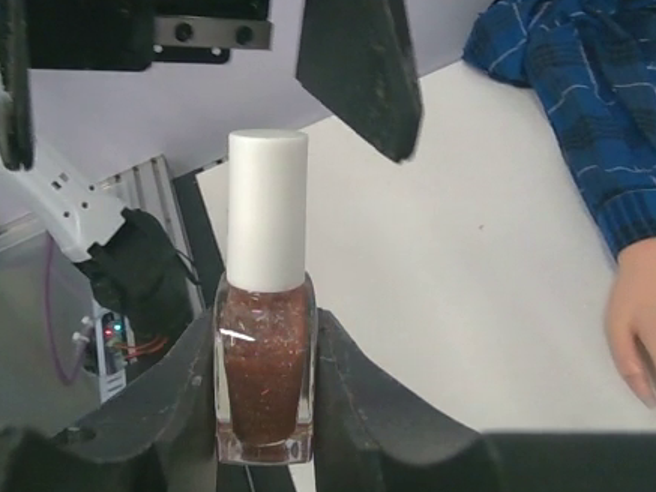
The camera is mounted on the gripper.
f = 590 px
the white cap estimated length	0.031 metres.
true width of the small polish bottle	0.020 metres.
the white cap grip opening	0.015 metres.
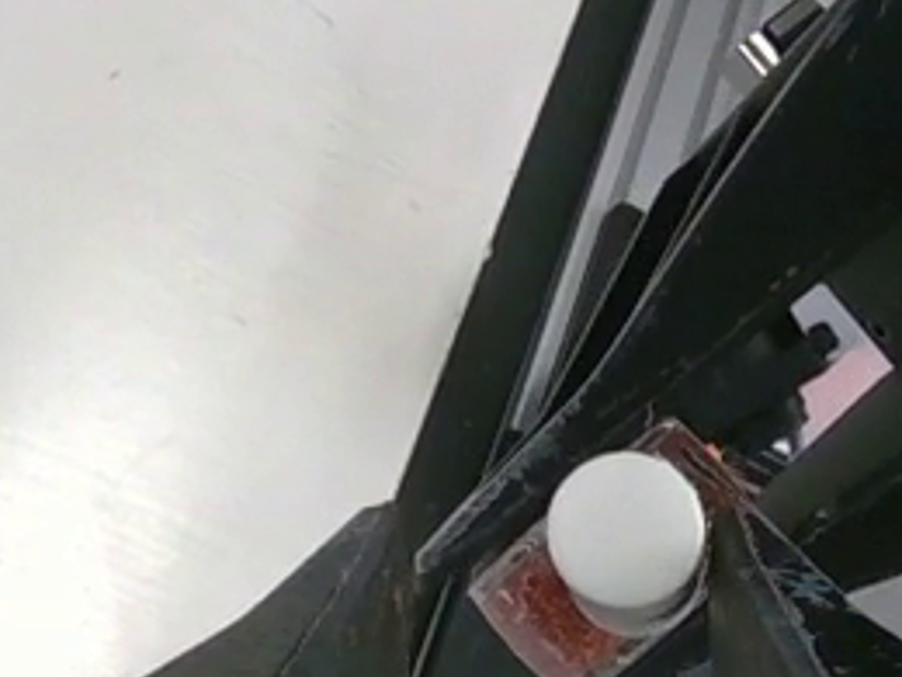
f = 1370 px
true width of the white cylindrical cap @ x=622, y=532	0.018 metres.
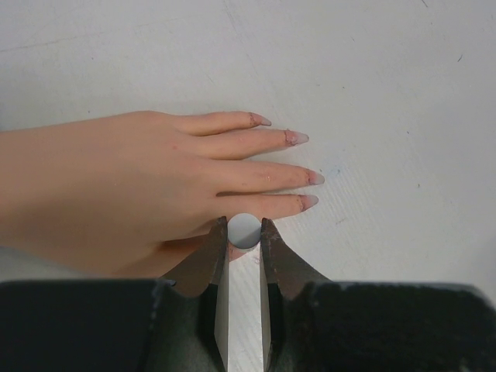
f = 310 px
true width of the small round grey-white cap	0.013 metres.
